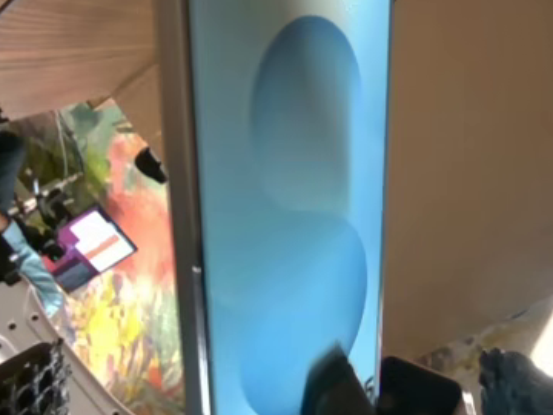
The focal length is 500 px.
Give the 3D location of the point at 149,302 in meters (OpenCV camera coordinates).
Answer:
(-0.674, 0.502, 2.678)

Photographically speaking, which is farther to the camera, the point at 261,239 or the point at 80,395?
the point at 80,395

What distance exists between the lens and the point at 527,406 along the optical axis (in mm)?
84

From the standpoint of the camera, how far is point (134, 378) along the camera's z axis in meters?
2.844

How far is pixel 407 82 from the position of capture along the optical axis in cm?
87.2

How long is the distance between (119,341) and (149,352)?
0.581 feet

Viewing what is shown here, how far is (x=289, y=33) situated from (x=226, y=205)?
3.5cm

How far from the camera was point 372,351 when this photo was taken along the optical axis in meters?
0.144

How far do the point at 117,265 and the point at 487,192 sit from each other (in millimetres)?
2101

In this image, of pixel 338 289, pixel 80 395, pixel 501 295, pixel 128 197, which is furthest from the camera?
pixel 128 197

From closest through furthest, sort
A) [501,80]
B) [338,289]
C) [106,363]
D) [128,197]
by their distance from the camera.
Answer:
[338,289], [501,80], [128,197], [106,363]

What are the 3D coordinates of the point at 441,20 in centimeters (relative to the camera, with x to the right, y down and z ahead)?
(28.1, -31.7, 83.0)

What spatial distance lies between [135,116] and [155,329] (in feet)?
6.627

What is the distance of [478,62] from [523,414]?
2.862 feet

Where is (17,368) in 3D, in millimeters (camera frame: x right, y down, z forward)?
(-41, 25, 80)

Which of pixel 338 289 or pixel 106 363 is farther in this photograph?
pixel 106 363

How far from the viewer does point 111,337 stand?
2754 millimetres

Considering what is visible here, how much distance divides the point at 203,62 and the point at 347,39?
4.2 cm

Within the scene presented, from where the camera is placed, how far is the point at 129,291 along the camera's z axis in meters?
2.659

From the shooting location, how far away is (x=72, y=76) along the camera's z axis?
2.061ft

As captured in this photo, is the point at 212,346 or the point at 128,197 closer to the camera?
the point at 212,346

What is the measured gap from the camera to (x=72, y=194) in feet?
8.009

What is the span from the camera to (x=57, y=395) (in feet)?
0.301
